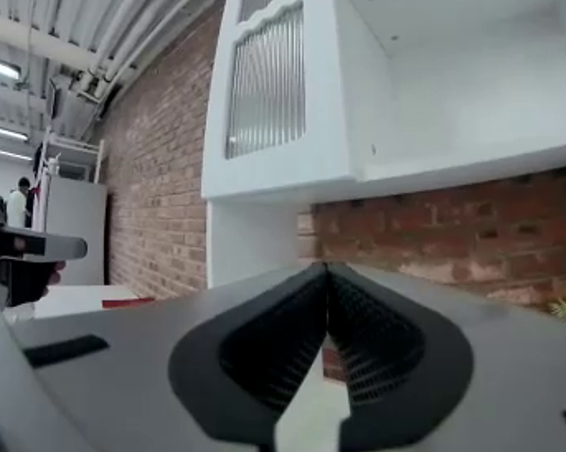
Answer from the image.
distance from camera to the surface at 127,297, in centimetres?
I'd estimate 158.2 centimetres.
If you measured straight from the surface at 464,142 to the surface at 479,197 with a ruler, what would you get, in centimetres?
I'd say 12.3 centimetres.
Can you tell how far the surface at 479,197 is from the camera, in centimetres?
The depth is 41.5 centimetres.
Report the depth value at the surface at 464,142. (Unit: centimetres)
Around 37.5 centimetres.
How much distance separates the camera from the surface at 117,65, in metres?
1.766 metres or so.
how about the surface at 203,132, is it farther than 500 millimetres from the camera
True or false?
true
